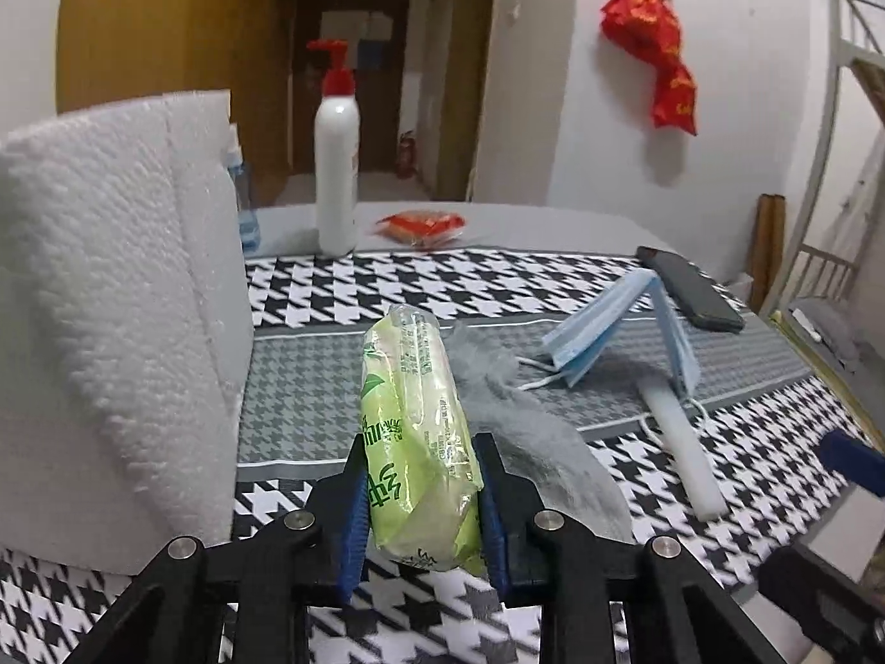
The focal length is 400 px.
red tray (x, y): Not in view
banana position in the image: No banana in this image
green tissue pack position in the image: (416, 442)
counter pixel: (483, 287)
